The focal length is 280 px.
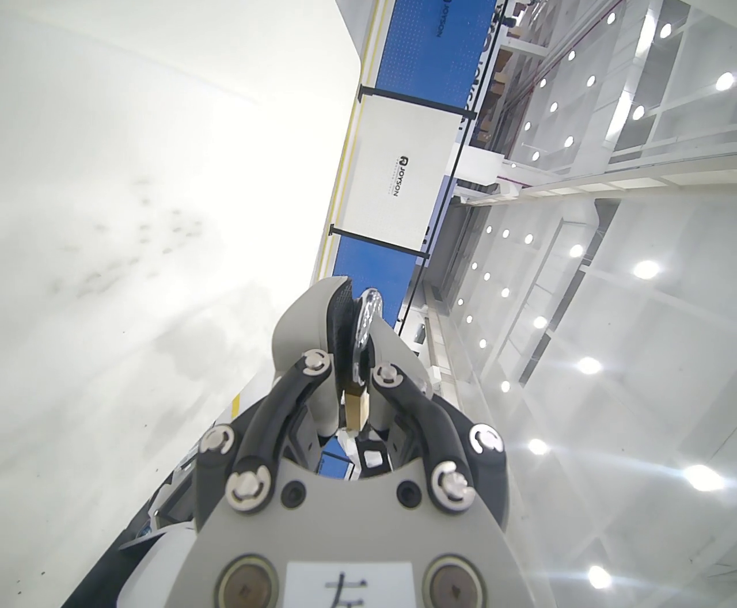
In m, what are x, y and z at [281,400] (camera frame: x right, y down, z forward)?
(-0.023, 0.028, 0.081)

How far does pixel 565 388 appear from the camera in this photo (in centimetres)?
386.0

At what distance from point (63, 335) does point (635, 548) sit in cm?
462.4

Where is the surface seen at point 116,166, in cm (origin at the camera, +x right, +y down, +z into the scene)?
(-14.3, -8.2, 15.3)

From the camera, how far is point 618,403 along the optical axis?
3.10m

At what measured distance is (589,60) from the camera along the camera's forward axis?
3.73 m

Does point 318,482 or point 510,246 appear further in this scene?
point 510,246

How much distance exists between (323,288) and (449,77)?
11.835 feet

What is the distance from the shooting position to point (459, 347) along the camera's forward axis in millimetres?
6704

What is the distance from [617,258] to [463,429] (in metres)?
4.79

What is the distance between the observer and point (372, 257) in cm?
353.1

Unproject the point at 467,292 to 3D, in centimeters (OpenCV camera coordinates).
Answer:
(272.6, -31.4, 691.9)

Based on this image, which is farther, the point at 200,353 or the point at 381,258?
the point at 381,258

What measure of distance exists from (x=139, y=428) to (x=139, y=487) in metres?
0.09

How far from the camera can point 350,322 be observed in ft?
0.39

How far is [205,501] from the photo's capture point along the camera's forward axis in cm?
6.2

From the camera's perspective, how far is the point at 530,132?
5012 mm

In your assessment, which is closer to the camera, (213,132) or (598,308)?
(213,132)

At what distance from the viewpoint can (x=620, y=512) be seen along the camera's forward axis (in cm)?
274.4

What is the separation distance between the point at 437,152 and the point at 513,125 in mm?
3755

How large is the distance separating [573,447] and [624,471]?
700mm

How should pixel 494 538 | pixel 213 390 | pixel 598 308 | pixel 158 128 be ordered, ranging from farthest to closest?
pixel 598 308 > pixel 213 390 > pixel 158 128 > pixel 494 538

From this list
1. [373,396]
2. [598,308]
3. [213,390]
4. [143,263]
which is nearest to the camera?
[373,396]
